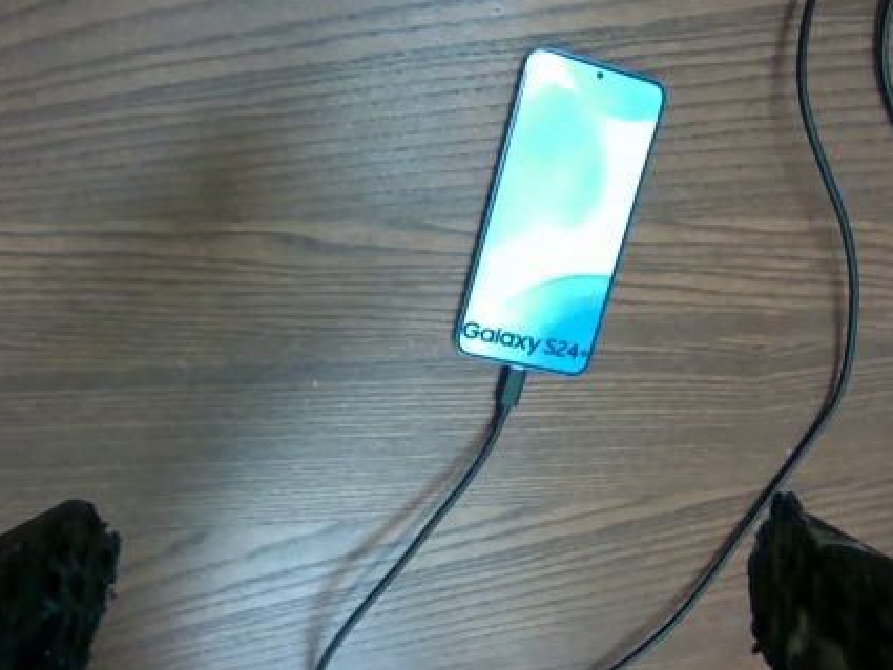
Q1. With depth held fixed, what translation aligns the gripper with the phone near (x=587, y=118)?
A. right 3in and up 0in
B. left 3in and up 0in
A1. A

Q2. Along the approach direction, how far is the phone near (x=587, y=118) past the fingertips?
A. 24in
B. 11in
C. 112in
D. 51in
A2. B

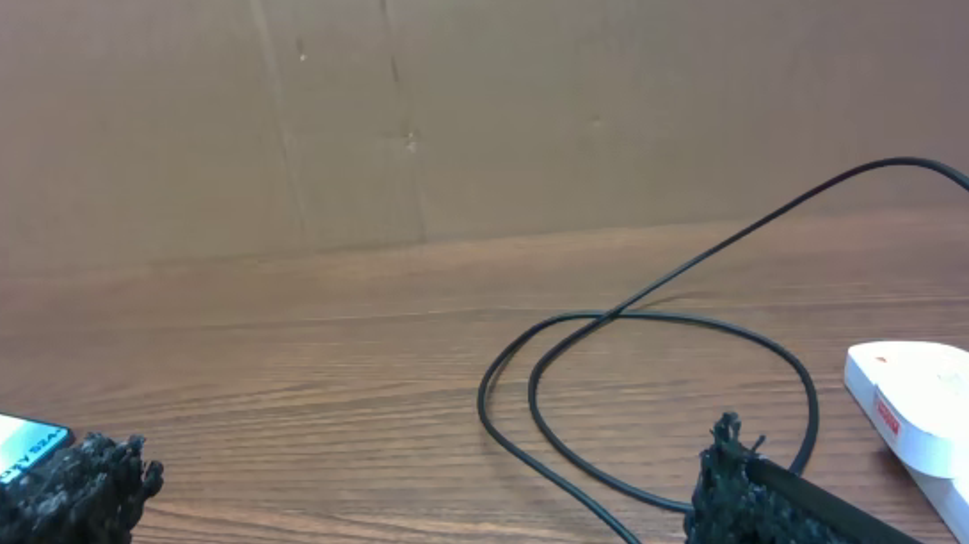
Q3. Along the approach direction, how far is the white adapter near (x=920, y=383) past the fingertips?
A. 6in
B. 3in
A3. A

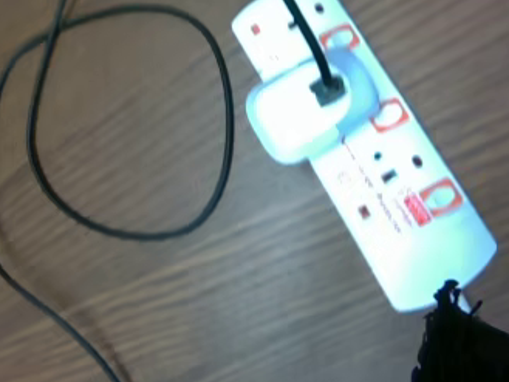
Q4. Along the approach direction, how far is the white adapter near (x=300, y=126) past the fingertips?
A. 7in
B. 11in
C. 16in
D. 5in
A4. A

